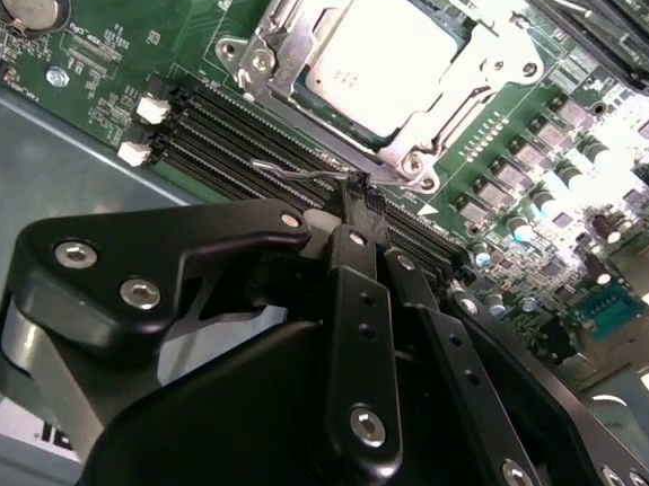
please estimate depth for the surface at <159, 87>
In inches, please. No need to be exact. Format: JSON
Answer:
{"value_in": 6}
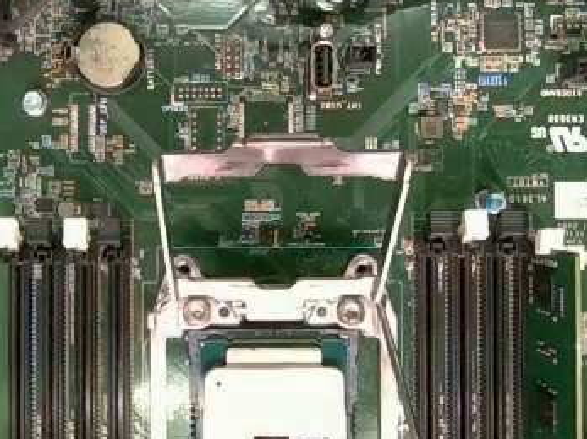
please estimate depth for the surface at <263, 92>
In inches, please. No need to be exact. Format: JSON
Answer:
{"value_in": 8}
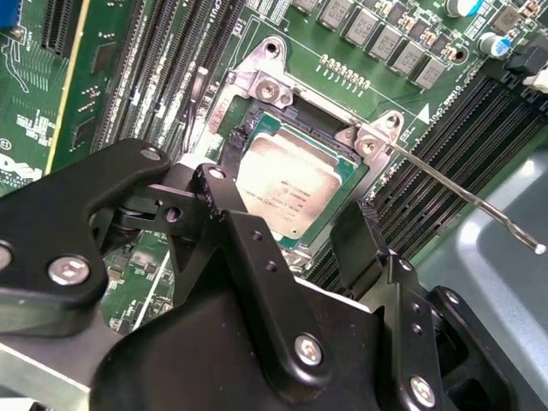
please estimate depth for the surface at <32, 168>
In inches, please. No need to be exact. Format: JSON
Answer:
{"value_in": 6}
